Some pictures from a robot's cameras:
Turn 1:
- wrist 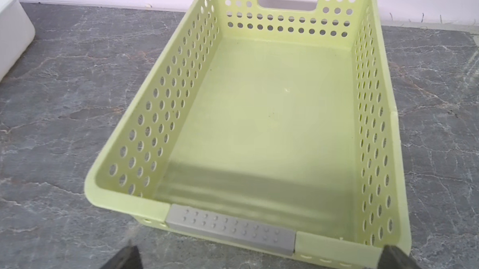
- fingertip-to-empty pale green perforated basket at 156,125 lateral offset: Left by 92 millimeters
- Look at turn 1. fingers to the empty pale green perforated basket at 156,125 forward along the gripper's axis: 159 millimeters
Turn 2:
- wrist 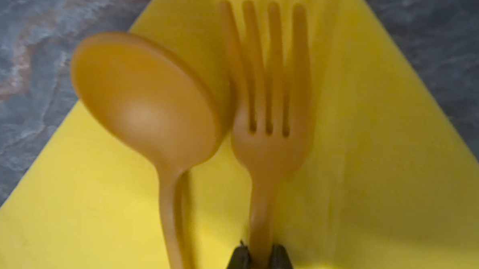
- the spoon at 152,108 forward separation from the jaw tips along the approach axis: 5 millimeters
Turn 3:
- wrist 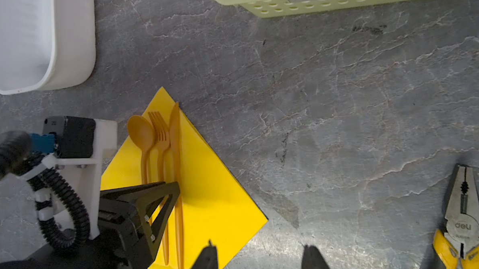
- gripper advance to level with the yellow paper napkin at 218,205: 166 millimeters
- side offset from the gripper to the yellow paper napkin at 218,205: Left by 42 millimeters
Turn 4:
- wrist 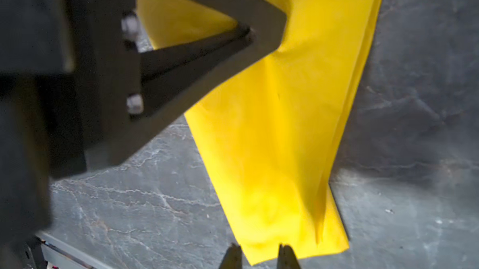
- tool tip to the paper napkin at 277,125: 55 millimeters
